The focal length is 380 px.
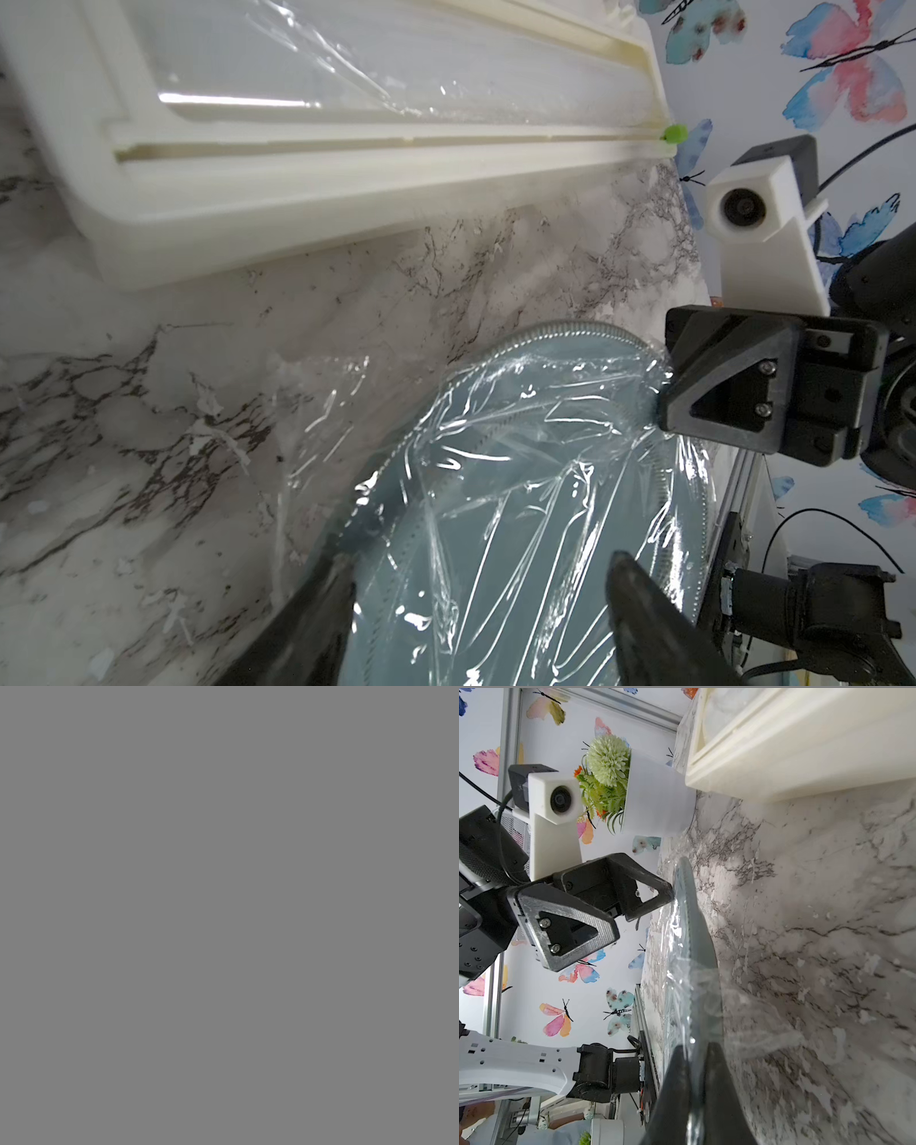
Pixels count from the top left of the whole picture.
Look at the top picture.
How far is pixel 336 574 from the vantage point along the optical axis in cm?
8.6

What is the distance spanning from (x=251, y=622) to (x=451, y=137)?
18.2 cm

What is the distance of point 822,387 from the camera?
177 millimetres

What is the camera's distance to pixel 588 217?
349mm

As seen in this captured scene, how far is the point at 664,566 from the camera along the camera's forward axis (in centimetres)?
18.8

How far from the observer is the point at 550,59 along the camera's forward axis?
19.1cm

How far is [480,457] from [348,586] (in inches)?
2.05

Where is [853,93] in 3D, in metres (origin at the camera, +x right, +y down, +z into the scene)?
(0.469, -0.277, 0.440)

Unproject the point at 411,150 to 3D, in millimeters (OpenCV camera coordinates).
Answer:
(-14, -57, 123)

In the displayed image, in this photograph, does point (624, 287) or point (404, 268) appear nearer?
point (404, 268)

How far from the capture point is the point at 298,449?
16.5cm

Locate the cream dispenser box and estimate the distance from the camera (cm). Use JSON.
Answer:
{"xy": [336, 149], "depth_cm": 10.7}

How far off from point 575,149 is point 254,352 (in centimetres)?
17.2

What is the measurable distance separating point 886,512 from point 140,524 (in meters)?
0.90

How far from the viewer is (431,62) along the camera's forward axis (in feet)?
0.45

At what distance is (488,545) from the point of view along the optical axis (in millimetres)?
135

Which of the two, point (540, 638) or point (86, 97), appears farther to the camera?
point (540, 638)

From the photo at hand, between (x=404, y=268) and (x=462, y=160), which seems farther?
(x=404, y=268)
